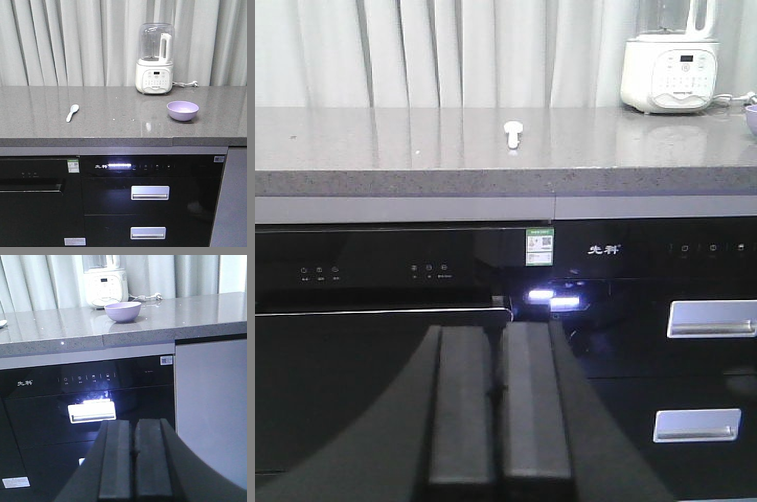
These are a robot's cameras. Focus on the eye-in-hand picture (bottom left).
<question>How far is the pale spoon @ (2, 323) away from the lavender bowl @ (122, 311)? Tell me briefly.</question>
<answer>Best guess: 0.511 meters.</answer>
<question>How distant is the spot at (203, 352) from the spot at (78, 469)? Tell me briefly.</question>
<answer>Around 0.791 meters, point to point.</answer>
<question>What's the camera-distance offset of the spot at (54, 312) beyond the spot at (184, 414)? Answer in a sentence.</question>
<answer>The spot at (54, 312) is farther by 0.366 meters.</answer>
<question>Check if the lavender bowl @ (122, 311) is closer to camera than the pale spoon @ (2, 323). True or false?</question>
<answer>True.</answer>
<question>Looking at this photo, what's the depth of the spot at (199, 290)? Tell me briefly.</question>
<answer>Somewhere near 1.378 meters.</answer>
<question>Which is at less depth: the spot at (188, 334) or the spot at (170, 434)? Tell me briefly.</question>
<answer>The spot at (170, 434), I think.</answer>
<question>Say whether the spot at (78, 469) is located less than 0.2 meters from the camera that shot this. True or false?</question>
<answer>True.</answer>
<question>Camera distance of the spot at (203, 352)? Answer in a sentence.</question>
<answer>It's about 0.816 meters away.</answer>
